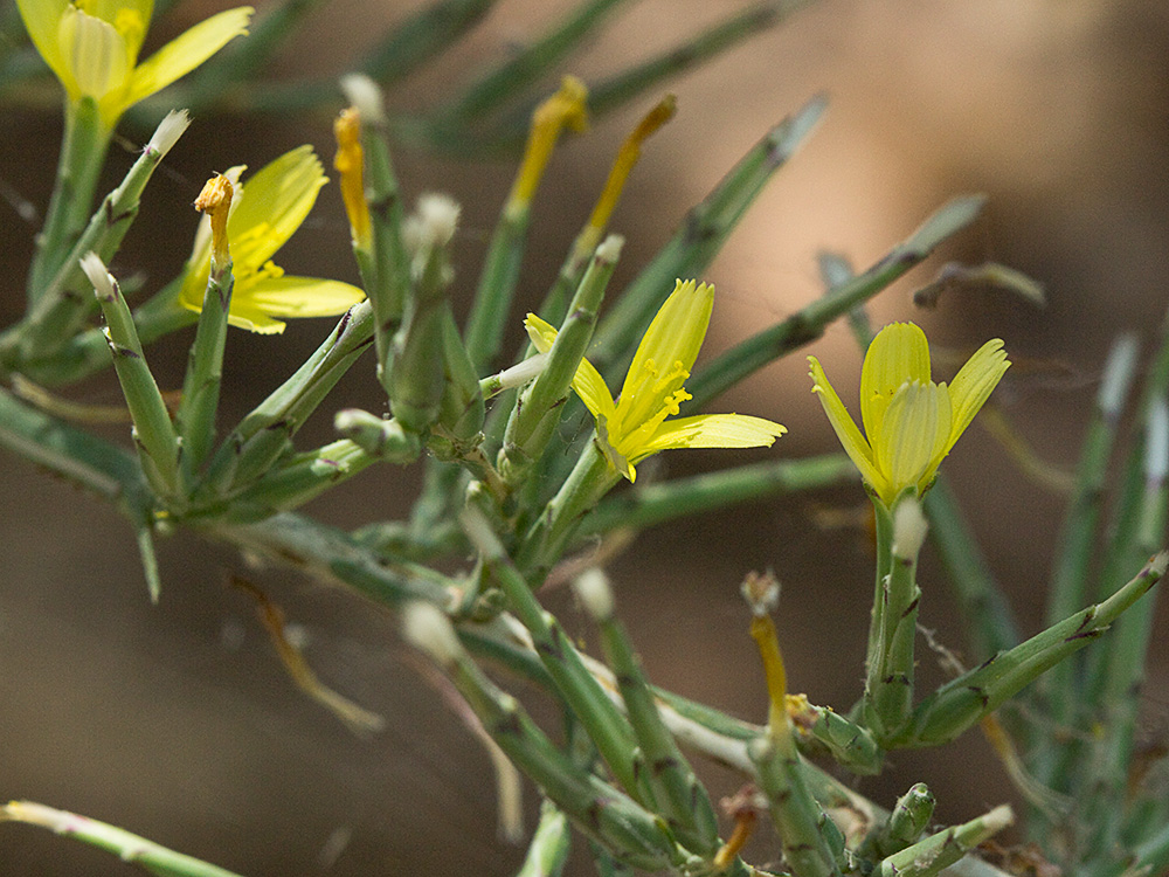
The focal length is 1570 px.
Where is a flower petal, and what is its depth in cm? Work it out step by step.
Pixel: (665, 353)
Edges: (622, 433), (704, 283)
Apparent size = sqrt((704 - 622)**2 + (433 - 283)**2) = 171 px
Actual size ~ 1.0 cm
Distance from the camera = focal length * actual size / apparent size = 1570 * 1.0 / 171 = 9.2 cm
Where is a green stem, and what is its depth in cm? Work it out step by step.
Pixel: (830, 305)
Edges: (685, 406), (984, 200)
Apparent size = sqrt((984 - 685)**2 + (406 - 200)**2) = 363 px
Actual size ~ 2.7 cm
Distance from the camera = focal length * actual size / apparent size = 1570 * 2.7 / 363 = 11.7 cm
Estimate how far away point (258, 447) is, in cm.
9.7
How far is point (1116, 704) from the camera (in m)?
0.123
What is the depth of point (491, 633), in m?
0.110
